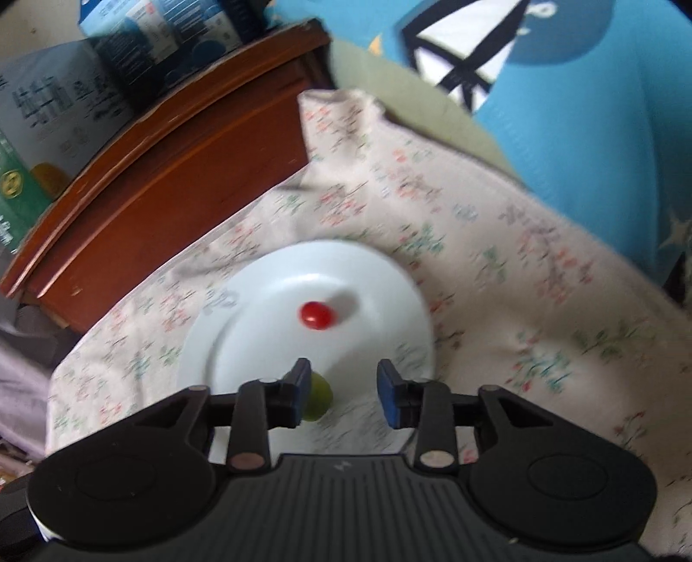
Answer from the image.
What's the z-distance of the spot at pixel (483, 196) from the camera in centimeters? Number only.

15.2

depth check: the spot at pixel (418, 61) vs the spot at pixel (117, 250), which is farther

spot at pixel (117, 250)

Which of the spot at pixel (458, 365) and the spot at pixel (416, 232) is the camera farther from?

spot at pixel (416, 232)

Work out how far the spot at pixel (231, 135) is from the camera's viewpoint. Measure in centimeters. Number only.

27.7

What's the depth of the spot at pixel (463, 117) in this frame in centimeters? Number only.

13.4

